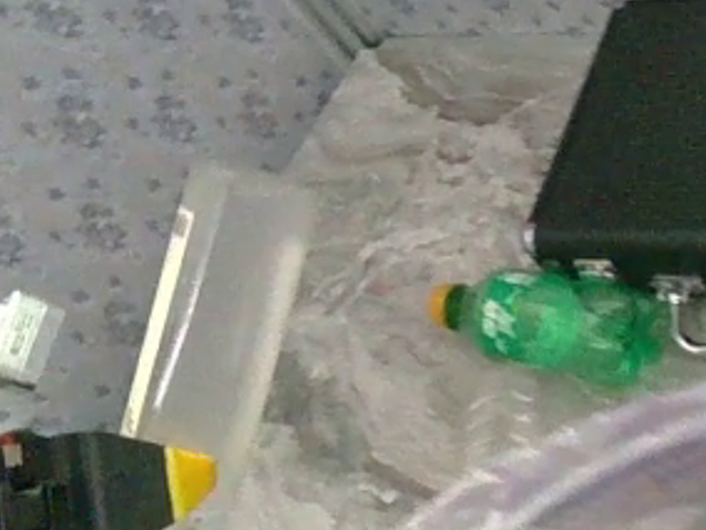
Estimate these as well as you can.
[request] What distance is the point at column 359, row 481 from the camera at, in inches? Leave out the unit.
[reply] 25.9
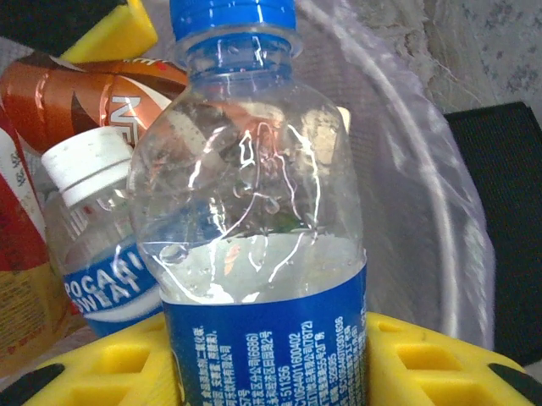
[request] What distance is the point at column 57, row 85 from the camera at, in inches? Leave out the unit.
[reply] 5.3
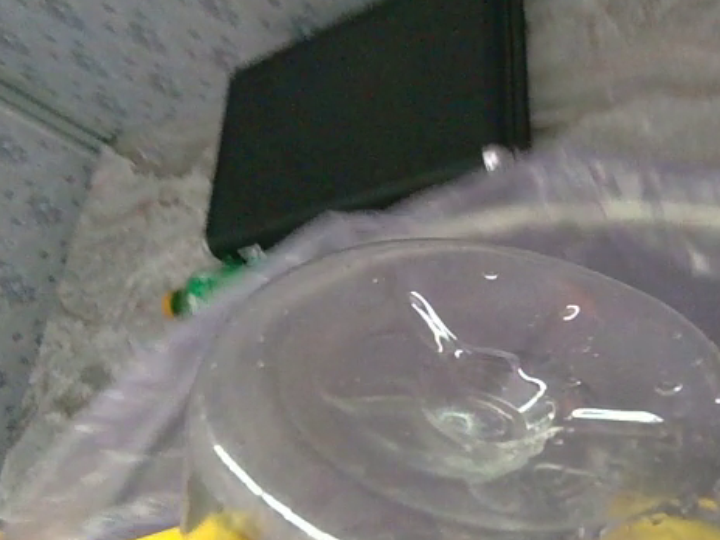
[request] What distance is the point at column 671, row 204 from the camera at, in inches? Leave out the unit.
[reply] 4.0
